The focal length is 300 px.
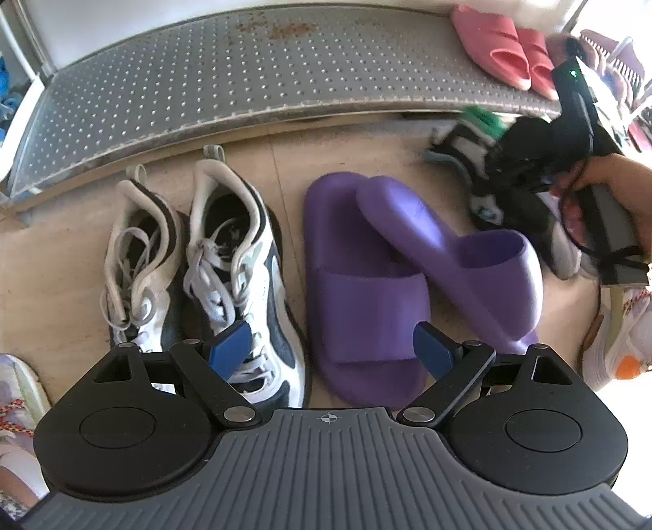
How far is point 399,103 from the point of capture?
0.350m

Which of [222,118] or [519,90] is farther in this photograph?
[519,90]

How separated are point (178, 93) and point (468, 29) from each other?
51.1 centimetres

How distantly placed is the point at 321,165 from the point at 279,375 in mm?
223

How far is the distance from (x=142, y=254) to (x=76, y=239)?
137 millimetres

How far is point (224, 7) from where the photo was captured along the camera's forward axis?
1.257 feet

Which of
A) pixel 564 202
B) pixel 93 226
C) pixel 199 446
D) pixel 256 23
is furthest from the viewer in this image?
pixel 256 23

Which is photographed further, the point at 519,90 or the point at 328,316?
the point at 519,90

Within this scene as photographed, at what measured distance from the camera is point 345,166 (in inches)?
13.01

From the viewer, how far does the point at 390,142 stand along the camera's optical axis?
353 millimetres

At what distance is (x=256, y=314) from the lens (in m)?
0.199

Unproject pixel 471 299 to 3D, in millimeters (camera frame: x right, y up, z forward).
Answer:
(117, -34, 243)

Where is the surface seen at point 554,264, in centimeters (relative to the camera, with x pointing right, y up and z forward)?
(24.1, -0.7, 27.2)

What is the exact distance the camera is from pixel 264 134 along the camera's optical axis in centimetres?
32.9

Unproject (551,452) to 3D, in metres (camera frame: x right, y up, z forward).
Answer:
(0.045, -0.040, 0.042)

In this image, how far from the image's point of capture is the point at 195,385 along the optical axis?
7.1 cm

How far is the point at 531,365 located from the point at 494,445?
0.039m

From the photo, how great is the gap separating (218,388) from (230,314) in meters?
0.129

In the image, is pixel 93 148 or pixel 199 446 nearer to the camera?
pixel 199 446

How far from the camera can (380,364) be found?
0.834ft

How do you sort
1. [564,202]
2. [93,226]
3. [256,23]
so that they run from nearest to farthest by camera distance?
[564,202]
[93,226]
[256,23]

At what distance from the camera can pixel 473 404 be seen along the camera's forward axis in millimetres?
63

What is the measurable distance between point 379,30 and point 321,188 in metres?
0.340
